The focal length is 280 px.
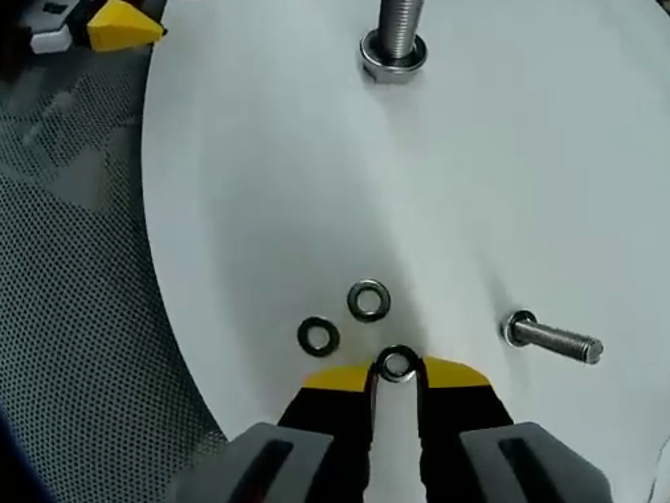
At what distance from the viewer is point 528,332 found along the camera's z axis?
98 millimetres

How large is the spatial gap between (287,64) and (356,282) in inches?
5.30

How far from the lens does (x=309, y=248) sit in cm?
13.1

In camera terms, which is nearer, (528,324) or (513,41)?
(528,324)

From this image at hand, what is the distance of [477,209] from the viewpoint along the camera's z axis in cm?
12.4

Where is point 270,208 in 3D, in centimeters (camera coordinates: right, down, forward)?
(-3.2, -2.1, 13.5)

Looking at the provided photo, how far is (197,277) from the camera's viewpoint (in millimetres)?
137

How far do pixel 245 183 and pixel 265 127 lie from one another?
0.107 feet

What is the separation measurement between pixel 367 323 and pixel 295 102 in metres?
0.122

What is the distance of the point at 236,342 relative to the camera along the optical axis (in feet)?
0.434

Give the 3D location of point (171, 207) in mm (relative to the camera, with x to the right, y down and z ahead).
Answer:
(-97, -24, 142)

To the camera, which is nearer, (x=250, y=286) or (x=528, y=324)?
(x=528, y=324)

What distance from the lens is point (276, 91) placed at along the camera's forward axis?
14.1 cm

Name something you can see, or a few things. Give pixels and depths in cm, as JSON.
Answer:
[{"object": "white desk", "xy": [577, 160], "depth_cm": 11.8}, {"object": "smaller stud", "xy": [554, 338], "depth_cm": 7.9}, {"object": "larger stud", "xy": [400, 12], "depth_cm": 8.7}]

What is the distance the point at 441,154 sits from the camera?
0.128m

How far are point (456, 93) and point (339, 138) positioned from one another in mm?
73

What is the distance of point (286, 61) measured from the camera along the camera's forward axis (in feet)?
0.466
